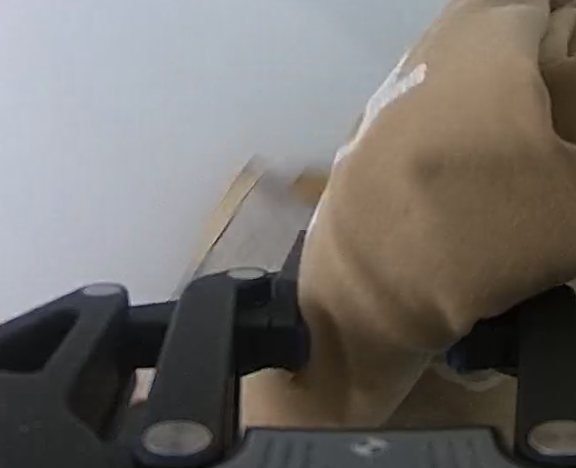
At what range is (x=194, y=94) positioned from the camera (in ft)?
4.501

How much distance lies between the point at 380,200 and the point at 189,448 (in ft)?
0.162

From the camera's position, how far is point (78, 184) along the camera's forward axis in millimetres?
1388

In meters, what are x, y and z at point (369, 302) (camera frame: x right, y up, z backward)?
(0.012, -0.010, -0.100)

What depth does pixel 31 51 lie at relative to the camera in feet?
4.299

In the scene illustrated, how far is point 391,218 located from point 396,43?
1166 millimetres

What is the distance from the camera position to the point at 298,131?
1.416 metres

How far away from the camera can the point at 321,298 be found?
0.105m

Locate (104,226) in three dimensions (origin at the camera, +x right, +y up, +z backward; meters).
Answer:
(-0.401, 0.006, -1.415)

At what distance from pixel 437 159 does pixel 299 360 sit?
0.129ft

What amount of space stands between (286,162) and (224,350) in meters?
1.353

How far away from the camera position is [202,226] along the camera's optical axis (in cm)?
142.9

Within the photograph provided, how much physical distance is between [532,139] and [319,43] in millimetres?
1354

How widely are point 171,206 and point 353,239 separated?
4.415 feet

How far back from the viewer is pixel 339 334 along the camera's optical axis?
10.5cm

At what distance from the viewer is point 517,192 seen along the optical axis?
0.089 m

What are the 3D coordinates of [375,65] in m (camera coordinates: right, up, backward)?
(0.191, 0.368, -1.406)

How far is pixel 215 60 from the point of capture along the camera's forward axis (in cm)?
136.2
